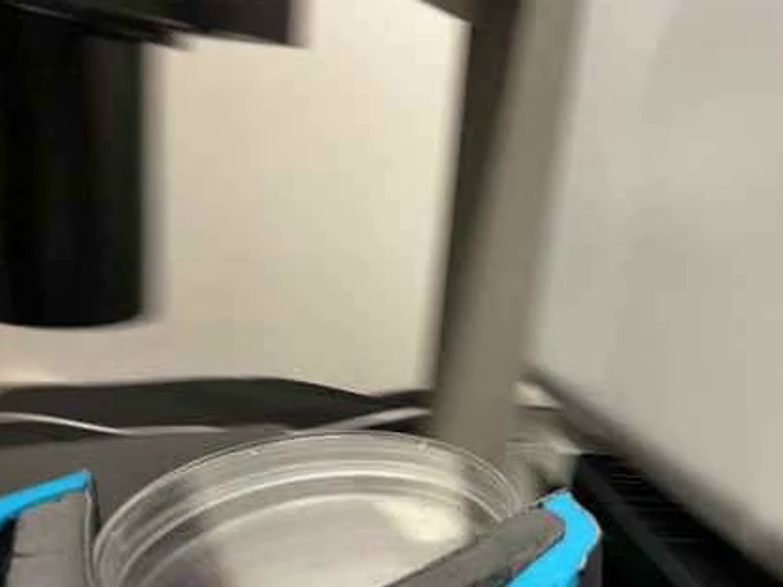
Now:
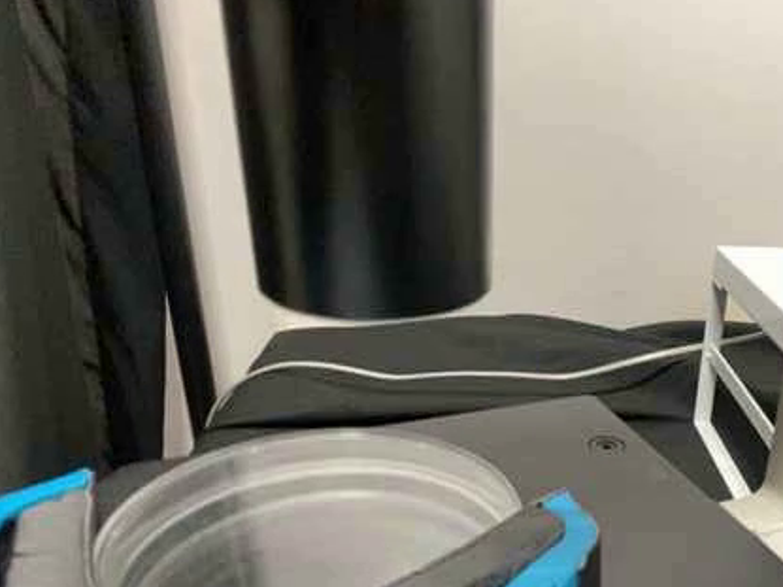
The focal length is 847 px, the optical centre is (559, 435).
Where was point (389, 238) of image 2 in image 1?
[90, 274]
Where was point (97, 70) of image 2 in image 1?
out of view
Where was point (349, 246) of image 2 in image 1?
[59, 278]
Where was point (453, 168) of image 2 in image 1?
[140, 231]
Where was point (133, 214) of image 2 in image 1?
out of view
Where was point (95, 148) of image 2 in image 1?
out of view
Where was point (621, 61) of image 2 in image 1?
[368, 159]
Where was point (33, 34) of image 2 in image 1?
out of view
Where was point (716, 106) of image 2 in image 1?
hidden
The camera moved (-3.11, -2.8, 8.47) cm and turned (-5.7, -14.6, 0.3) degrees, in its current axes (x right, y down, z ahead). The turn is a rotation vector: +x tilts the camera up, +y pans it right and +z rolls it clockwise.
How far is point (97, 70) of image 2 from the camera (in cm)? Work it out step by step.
In image 1: out of view, so can't triangulate
Estimated depth ≈ 71.0 cm
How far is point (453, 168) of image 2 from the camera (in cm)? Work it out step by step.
In image 1: (140, 231)
Lens distortion: small
Without the rotation = (140, 231) rotated by (5.7, 14.6, -0.3) degrees = (375, 163)
Disparity in x = 375 − 453 = -78 px
Pixels from centre = 375 − 559 = -184 px
Depth = (focal length × move right − pixels from centre × move ahead) ÷ disparity = (847 × (-3.11) − (-184) × 8.47) ÷ (-78) = (-2634.17 − (-1558.48)) ÷ (-78) = -1075.69 ÷ (-78) = 13.8 cm
